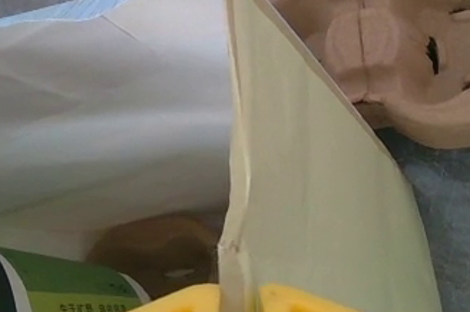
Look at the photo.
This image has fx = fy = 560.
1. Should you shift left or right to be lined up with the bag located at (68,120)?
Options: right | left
left
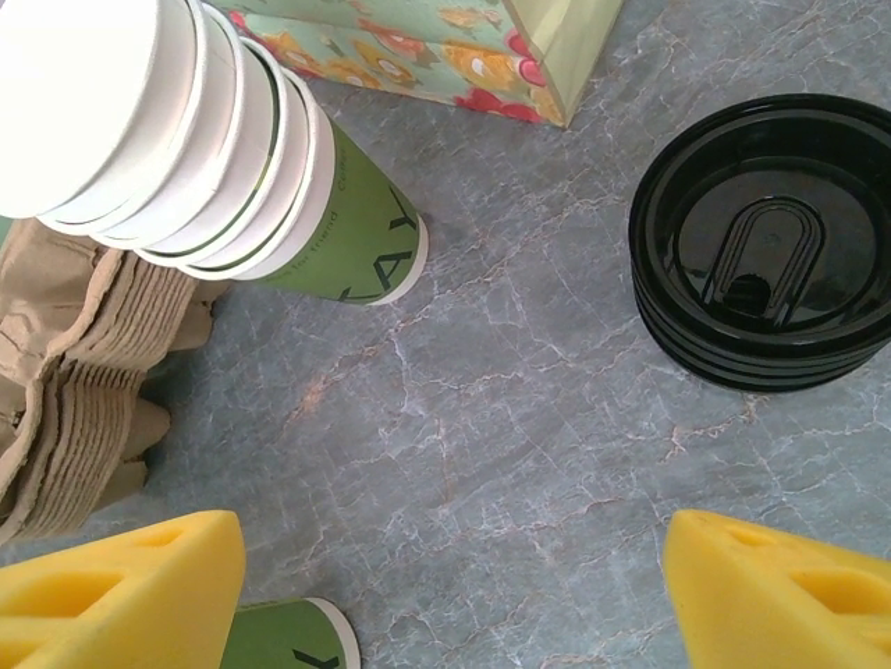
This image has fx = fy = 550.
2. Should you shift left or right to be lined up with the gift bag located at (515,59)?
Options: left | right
right
